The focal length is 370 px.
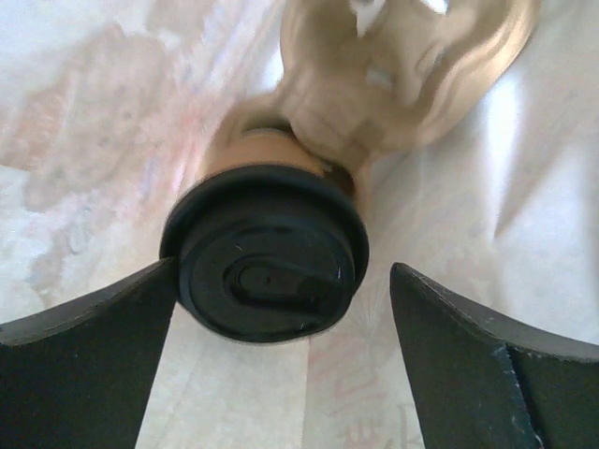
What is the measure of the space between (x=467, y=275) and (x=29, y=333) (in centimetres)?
22.9

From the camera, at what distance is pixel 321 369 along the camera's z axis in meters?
0.302

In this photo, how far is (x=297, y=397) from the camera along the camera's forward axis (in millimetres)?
318

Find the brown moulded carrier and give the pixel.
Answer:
[402, 76]

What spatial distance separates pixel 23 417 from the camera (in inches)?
2.67

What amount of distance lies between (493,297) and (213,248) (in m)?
0.185

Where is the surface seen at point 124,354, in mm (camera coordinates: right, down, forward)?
(-50, 37, 104)

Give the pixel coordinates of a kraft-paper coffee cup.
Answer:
[248, 154]

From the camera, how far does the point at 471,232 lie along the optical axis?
0.229 meters

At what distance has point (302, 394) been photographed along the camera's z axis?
314 mm

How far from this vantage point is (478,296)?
0.763ft

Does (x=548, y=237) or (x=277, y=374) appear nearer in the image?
(x=548, y=237)

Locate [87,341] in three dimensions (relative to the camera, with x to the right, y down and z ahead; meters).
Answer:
(-0.050, 0.027, 0.086)

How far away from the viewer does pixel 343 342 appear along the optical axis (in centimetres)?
28.7

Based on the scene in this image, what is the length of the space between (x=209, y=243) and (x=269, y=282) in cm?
2.8

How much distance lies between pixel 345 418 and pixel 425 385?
0.713 ft

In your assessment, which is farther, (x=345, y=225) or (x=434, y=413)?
(x=345, y=225)

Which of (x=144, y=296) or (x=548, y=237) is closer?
(x=144, y=296)

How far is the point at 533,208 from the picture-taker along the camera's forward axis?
210 mm

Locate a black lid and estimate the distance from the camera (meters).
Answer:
[267,253], 0.133 meters
